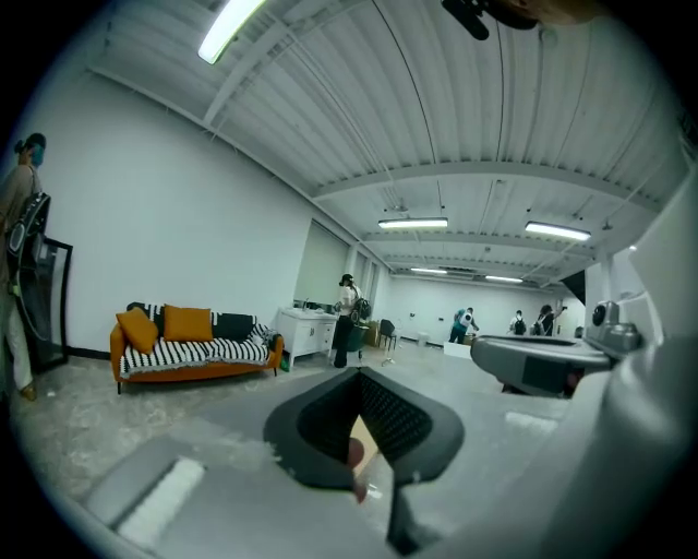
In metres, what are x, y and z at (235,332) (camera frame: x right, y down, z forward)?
(-1.501, 0.639, 1.738)

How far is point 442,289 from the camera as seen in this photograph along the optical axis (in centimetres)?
509.9

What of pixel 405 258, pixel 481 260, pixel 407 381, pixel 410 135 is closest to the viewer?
pixel 410 135

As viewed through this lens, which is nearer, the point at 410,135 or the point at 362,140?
the point at 410,135

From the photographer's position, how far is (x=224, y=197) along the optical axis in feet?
5.113

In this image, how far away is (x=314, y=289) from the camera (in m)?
3.345

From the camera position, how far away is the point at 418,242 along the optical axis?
139.35 inches

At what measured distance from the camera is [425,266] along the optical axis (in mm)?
4919

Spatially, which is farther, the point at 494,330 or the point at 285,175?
the point at 494,330

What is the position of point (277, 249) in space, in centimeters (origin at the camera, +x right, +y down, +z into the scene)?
(-118.6, -48.6, 234.8)

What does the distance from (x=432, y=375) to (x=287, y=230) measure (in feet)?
11.832

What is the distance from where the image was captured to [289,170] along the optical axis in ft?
6.832

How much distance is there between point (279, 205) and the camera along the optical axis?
2.273m

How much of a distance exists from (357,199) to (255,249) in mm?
1840

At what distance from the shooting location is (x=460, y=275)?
4.744 metres

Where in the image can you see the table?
(368, 440)

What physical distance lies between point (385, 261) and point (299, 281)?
3.196 m

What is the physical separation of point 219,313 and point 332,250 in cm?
260.5
